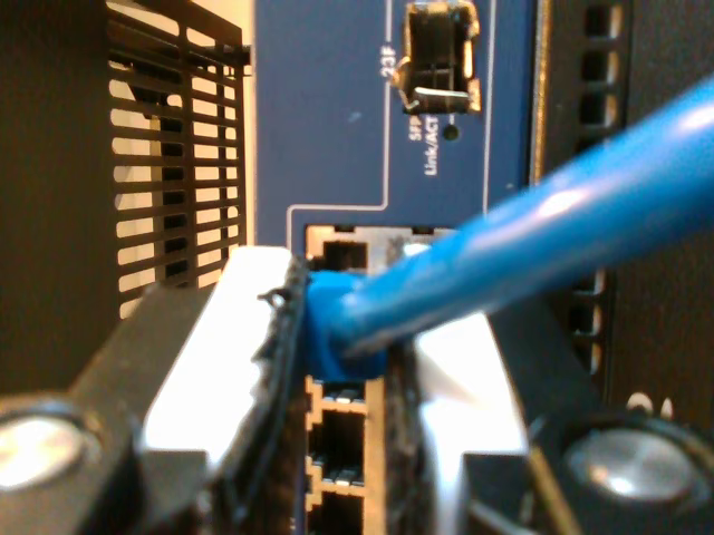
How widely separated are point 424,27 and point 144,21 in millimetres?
316

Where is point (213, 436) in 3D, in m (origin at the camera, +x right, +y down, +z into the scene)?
(-0.015, 0.017, 0.067)

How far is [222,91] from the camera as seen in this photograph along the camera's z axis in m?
0.49

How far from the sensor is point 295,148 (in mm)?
114

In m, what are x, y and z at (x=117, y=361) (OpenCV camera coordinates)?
(-0.028, 0.011, 0.078)

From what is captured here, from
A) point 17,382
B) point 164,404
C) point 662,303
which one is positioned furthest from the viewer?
point 17,382

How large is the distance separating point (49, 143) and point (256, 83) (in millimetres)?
222

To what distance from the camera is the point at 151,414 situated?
0.228ft

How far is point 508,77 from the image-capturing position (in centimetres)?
10.7

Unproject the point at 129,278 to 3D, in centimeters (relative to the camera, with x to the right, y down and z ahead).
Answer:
(-12.7, 0.7, 36.7)

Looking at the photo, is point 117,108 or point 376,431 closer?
point 376,431

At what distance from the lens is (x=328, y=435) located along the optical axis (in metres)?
0.12

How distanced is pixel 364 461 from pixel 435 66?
0.07 m

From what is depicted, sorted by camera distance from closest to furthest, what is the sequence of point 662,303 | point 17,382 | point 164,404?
1. point 164,404
2. point 662,303
3. point 17,382

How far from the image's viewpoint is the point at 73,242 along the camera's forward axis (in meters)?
0.32

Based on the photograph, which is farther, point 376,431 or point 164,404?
point 376,431

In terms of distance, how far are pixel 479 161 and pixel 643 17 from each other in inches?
1.20

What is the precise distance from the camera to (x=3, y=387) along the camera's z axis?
0.28 m

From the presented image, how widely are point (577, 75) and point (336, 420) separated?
70mm

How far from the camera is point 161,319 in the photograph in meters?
0.09

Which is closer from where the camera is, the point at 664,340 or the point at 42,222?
the point at 664,340

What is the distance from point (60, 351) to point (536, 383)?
11.23 inches

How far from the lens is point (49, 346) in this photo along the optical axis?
0.30 m
